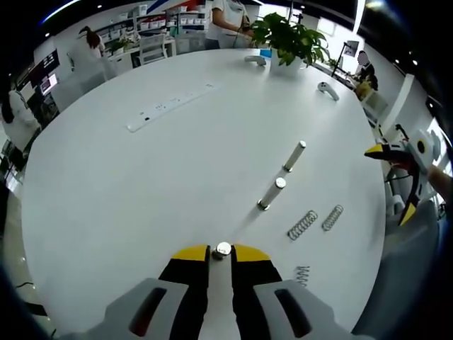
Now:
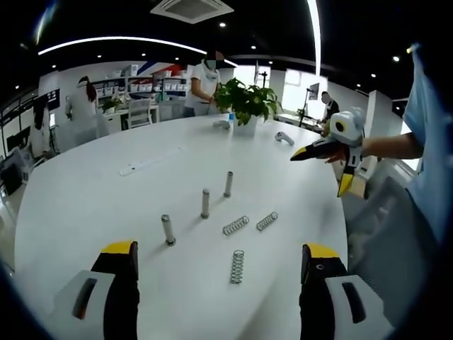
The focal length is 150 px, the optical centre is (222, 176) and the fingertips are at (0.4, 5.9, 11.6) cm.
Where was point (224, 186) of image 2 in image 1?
[287, 158]
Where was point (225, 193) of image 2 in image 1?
[285, 167]
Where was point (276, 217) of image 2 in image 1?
[341, 211]
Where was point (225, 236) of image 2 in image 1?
[289, 240]
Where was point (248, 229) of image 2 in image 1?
[313, 228]
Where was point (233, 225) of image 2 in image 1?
[300, 226]
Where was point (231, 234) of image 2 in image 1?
[297, 238]
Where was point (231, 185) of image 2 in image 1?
[297, 158]
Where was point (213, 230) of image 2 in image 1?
[275, 230]
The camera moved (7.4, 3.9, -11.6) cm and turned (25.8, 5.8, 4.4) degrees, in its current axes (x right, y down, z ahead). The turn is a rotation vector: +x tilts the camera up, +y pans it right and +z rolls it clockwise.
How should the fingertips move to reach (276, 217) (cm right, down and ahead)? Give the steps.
Same point in image 1: (341, 211)
Lens distortion: too large to triangulate
Depth ≈ 27.4 cm
Right of the camera ≈ 10.6 cm
Down from the camera ≈ 8.1 cm
Offset = (right, down, depth) − fingertips = (10.6, 8.1, 27.4) − (0.4, 5.9, 11.6) = (10.2, 2.2, 15.8) cm
Would the fingertips close on that exact spot? no
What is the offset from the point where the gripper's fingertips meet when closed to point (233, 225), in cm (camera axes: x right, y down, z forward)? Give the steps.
Same point in image 1: (300, 226)
Lens distortion: noticeable, but triangulation still works here
Corrected for the turn = (300, 226) rotated by (-25.8, -5.8, -4.4) degrees = (308, 307)
Shift in y = 307 − 225 = 82 px
Pixels from centre = 307 − 176 = 131 px
Depth = (focal length × move down − pixels from centre × move ahead) ÷ shift = (150 × 3.9 − 131 × (-11.6)) ÷ 82 = (585 − (-1519.6)) ÷ 82 = 2104.6 ÷ 82 = 25.7 cm
Right of the camera ≈ 1.8 cm
Down from the camera ≈ 8.8 cm
Offset = (right, down, depth) − fingertips = (1.8, 8.8, 25.7) − (0.4, 5.9, 11.6) = (1.4, 2.9, 14.1) cm
Would the fingertips close on that exact spot? no
